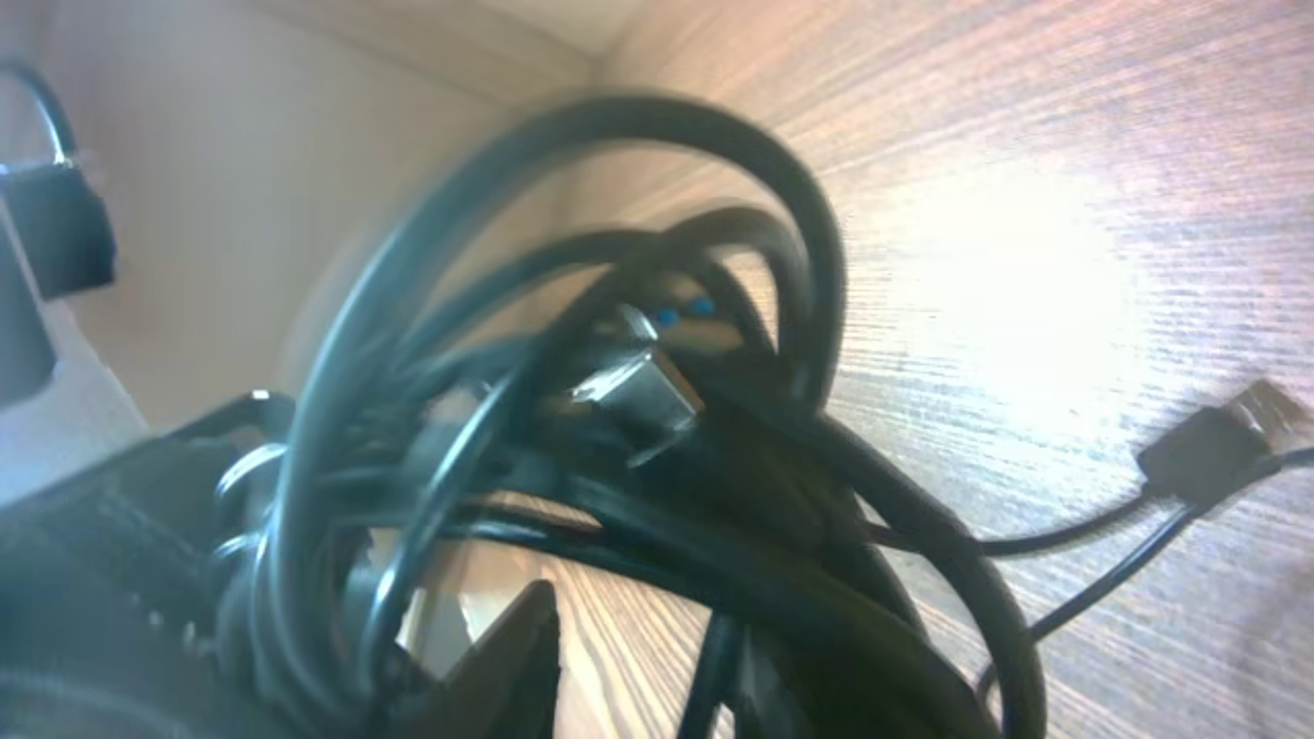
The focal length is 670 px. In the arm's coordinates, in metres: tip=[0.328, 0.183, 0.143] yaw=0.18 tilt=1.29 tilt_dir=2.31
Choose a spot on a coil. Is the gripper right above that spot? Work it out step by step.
Coil: pixel (616, 413)
Going straight down, the gripper lands at: (649, 612)
Gap right in the picture: about 0.021 m, after correcting for the viewing angle (in raw pixels, the point is left of the landing spot)
Gap up in the picture: about 0.019 m
Picture right, in the arm's axes = (cos(yaw), sin(yaw)) = (cos(0.18), sin(0.18)) = (0.984, 0.179)
Picture up, in the arm's axes = (-sin(yaw), cos(yaw)) = (-0.179, 0.984)
Move = gap right * picture right + gap up * picture up = 0.021 * (0.984, 0.179) + 0.019 * (-0.179, 0.984) = (0.017, 0.022) m
Goal = tip + move = (0.328, 0.183) + (0.017, 0.022) = (0.345, 0.205) m
Distance to move = sqrt(0.017^2 + 0.022^2) = 0.028 m
Lined up (within 0.02 m)? 0.028 >= 0.02, so no
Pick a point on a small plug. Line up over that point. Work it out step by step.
Small plug: pixel (1232, 436)
Going straight down, the gripper lands at: (649, 612)
Gap right in the picture: about 0.023 m
Gap up in the picture: about 0.053 m
Picture right, in the arm's axes = (cos(yaw), sin(yaw)) = (cos(0.18), sin(0.18)) = (0.984, 0.179)
Picture up, in the arm's axes = (-sin(yaw), cos(yaw)) = (-0.179, 0.984)
Move = gap right * picture right + gap up * picture up = 0.023 * (0.984, 0.179) + 0.053 * (-0.179, 0.984) = (0.013, 0.056) m
Goal = tip + move = (0.328, 0.183) + (0.013, 0.056) = (0.341, 0.239) m
Distance to move = sqrt(0.013^2 + 0.056^2) = 0.057 m
Lined up already (within 0.02 m)? 0.057 >= 0.02, so no
